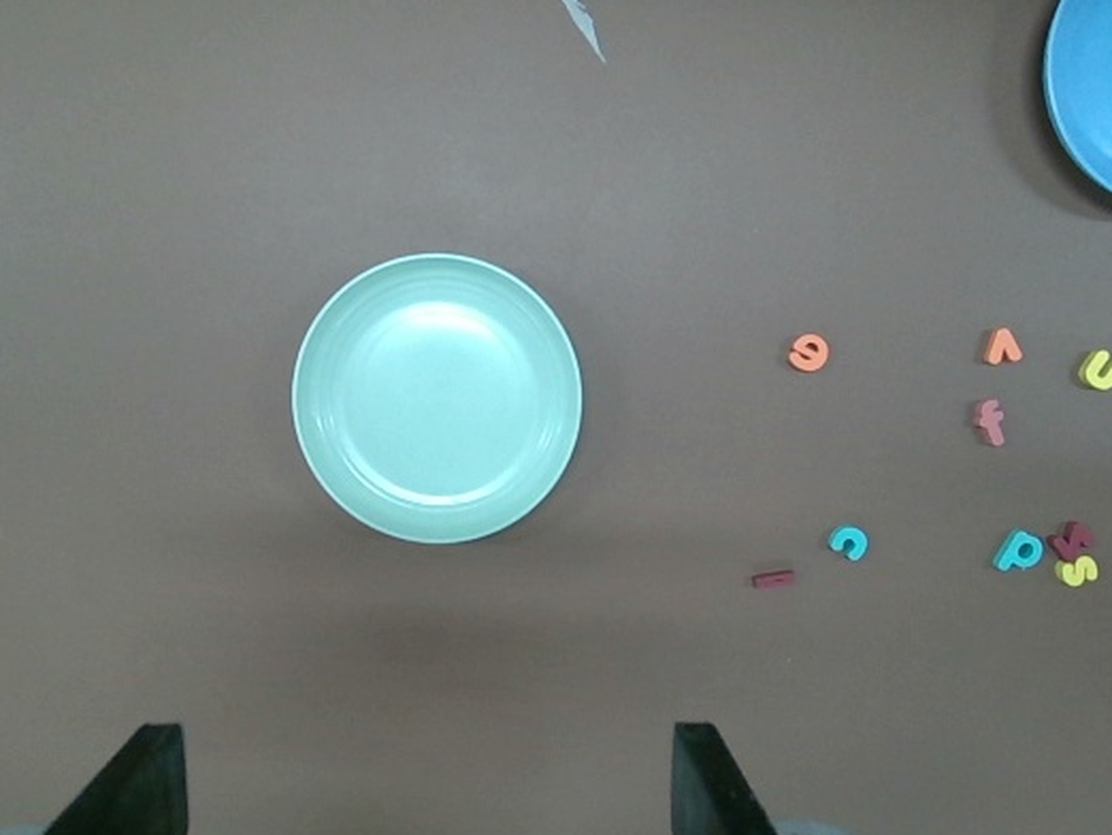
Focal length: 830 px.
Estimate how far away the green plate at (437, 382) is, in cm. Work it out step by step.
Physical size ≈ 19.7 cm
Edges: (437, 254), (437, 542)
Size in pixels = 542 - 254 = 288 px
Distance = focal length × physical size / size in pixels = 830 × 19.7 / 288 = 56.8 cm
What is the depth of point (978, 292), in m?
0.57
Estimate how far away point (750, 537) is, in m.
0.59
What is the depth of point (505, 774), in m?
0.62
